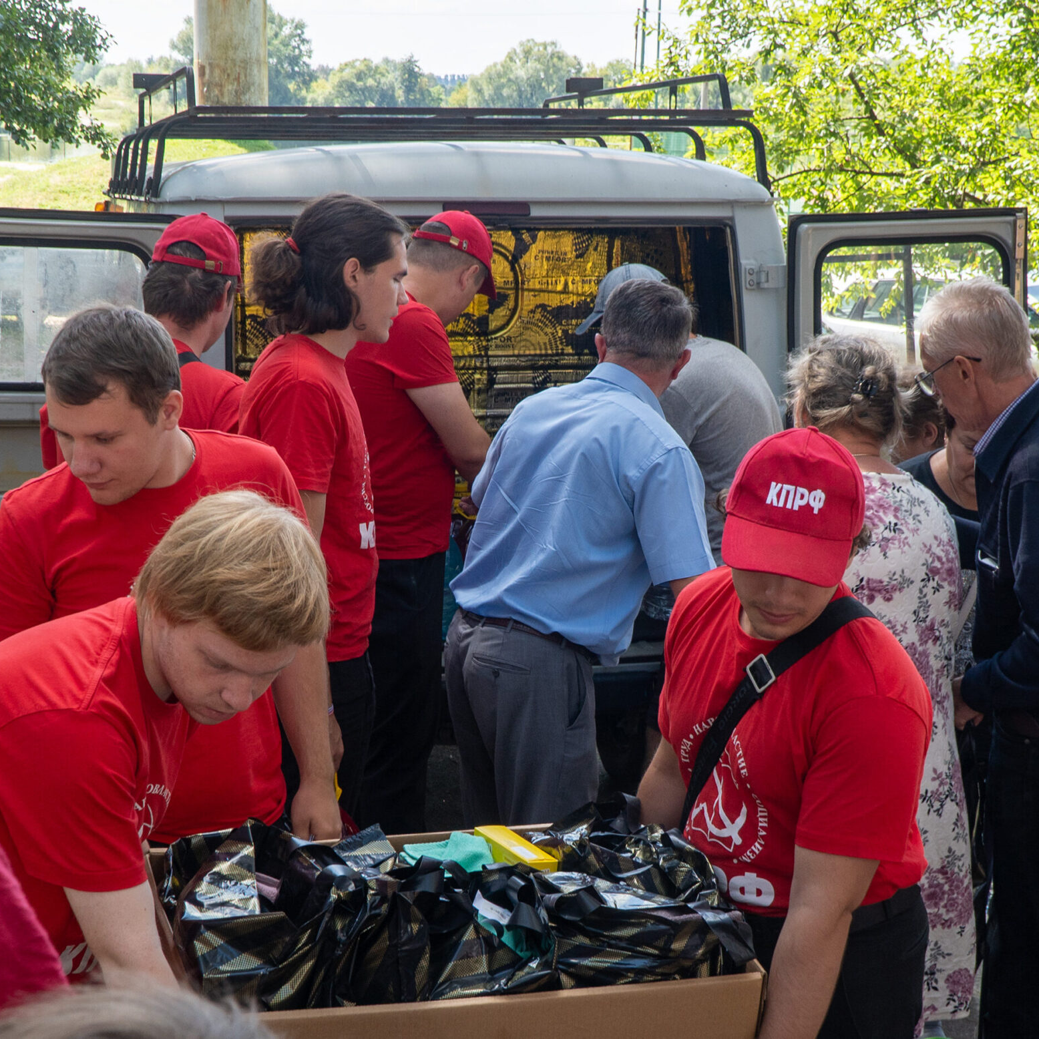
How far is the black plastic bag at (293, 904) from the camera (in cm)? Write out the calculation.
Endpoints: (161, 891), (393, 891)
Real size ≈ 33.8 cm
Apparent size = 393 - 161 = 232 px
Focal length ≈ 1230 px
Depth = focal length · real size / apparent size = 1230 · 33.8 / 232 = 179.2 cm
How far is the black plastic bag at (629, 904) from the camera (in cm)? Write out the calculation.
Endpoints: (549, 925), (750, 926)
Real size ≈ 30.1 cm
Apparent size = √((750 - 549)² + (926 - 925)²) = 201 px
Depth = focal length · real size / apparent size = 1230 · 30.1 / 201 = 184.2 cm
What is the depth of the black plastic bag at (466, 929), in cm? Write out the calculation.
Endpoints: (397, 895), (539, 895)
Real size ≈ 20.7 cm
Apparent size = 539 - 397 = 142 px
Depth = focal length · real size / apparent size = 1230 · 20.7 / 142 = 179.3 cm
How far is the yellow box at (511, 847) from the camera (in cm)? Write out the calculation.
Endpoints: (477, 826), (551, 870)
Real size ≈ 14.9 cm
Apparent size = √((551 - 477)² + (870 - 826)²) = 86 px
Depth = focal length · real size / apparent size = 1230 · 14.9 / 86 = 213.1 cm
